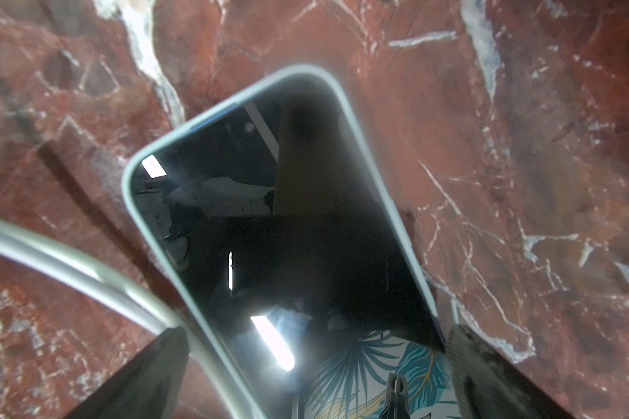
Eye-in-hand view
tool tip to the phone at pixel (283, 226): 37 millimeters.
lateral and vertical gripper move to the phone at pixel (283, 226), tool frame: Left: 11 millimeters / up: 30 millimeters.
